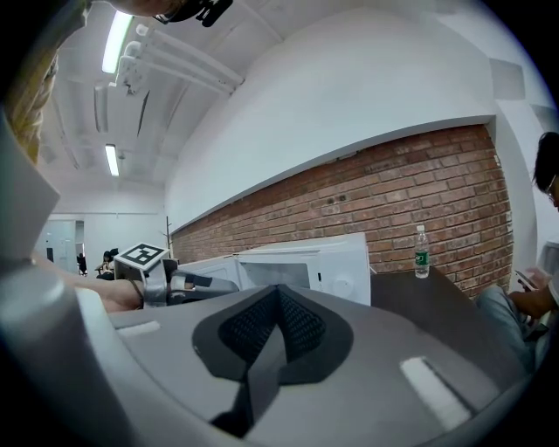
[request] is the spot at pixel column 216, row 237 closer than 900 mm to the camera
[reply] Nope
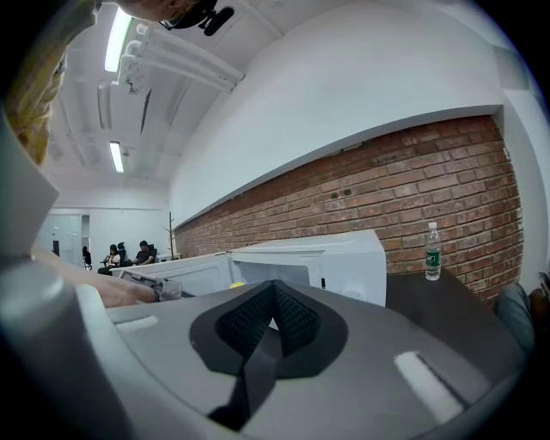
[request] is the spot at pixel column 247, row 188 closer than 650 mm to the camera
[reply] Nope
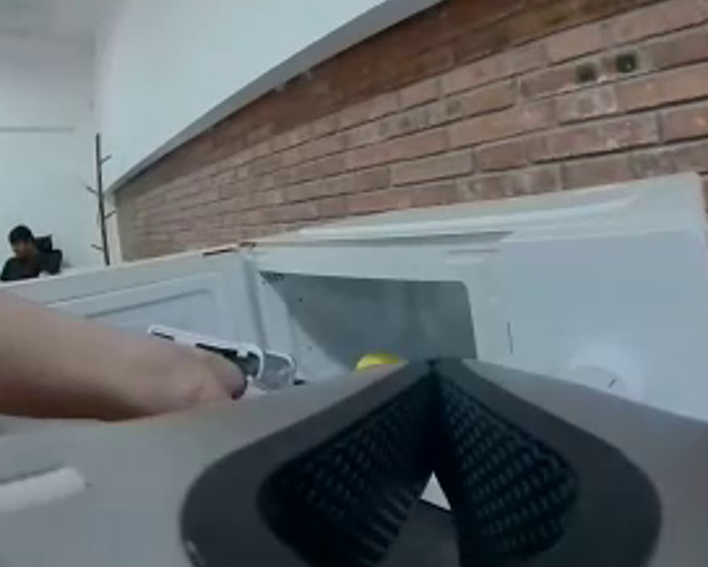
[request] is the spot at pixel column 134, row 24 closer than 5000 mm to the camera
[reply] Yep
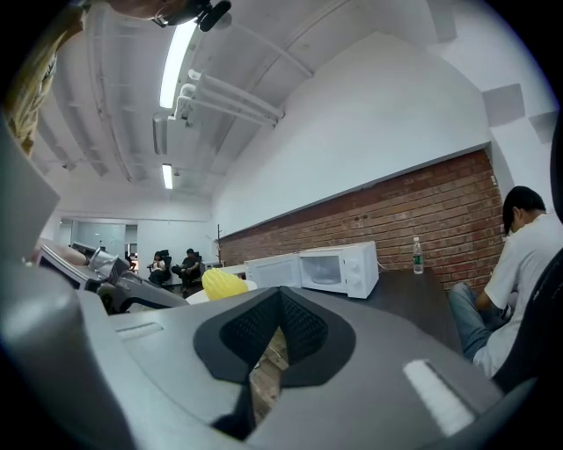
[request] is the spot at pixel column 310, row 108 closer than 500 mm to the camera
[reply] Nope
